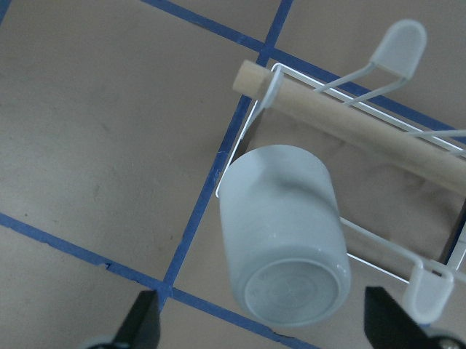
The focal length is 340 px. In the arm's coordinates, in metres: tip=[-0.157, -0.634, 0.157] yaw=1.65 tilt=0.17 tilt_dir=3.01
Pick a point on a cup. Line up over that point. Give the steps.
Cup: at (284, 240)
Where the gripper would land: (259, 296)
Gap right in the image: about 0.011 m
Gap up in the image: about 0.027 m
Image right, in the arm's axes = (cos(yaw), sin(yaw)) = (cos(1.65), sin(1.65)) = (-0.079, 0.997)
Image up, in the arm's axes = (-sin(yaw), cos(yaw)) = (-0.997, -0.079)
Move = gap right * image right + gap up * image up = 0.011 * (-0.079, 0.997) + 0.027 * (-0.997, -0.079) = (-0.028, 0.009) m
New position = tip + move = (-0.157, -0.634) + (-0.028, 0.009) = (-0.185, -0.625) m
Distance to move = sqrt((-0.028)^2 + 0.009^2) = 0.029 m
Already lined up (within 0.02 m)? 0.029 >= 0.02, so no
